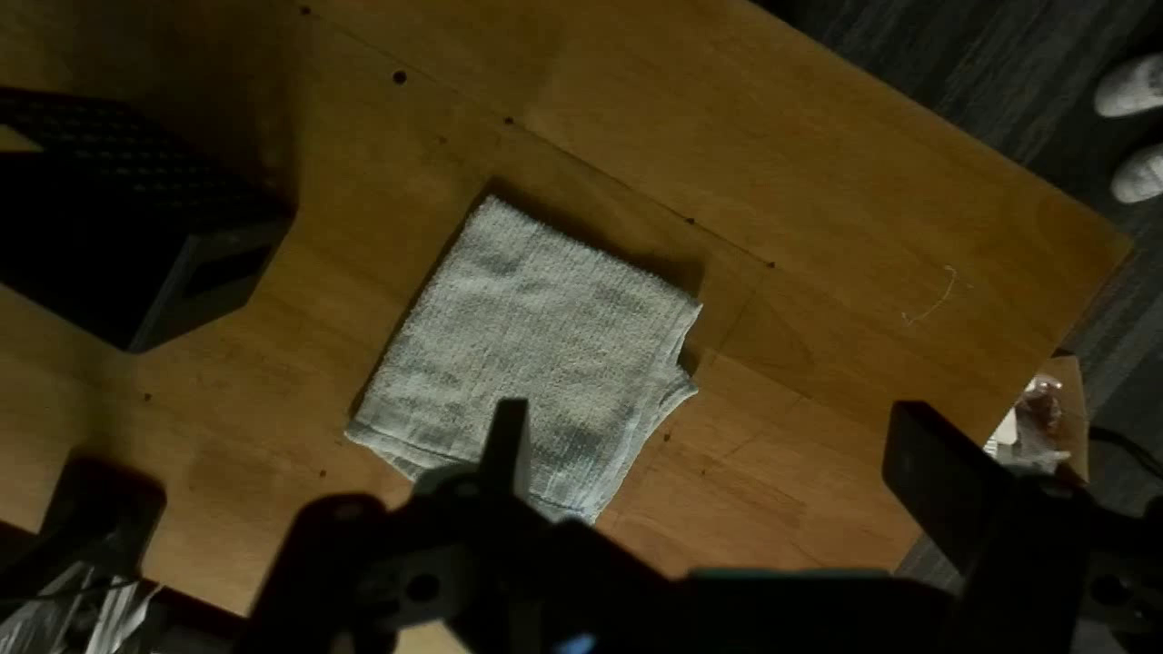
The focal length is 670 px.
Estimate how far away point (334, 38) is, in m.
0.438
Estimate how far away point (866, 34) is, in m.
1.281
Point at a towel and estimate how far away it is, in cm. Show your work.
Pixel: (542, 323)
Opposite edges: (409, 315), (648, 435)
Span in pixels = √((648 - 409)² + (435 - 315)²) = 267 px
True span ≈ 19.8 cm
Distance = focal length · true span / span in pixels = 670 · 19.8 / 267 = 49.7 cm
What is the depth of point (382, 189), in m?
0.465
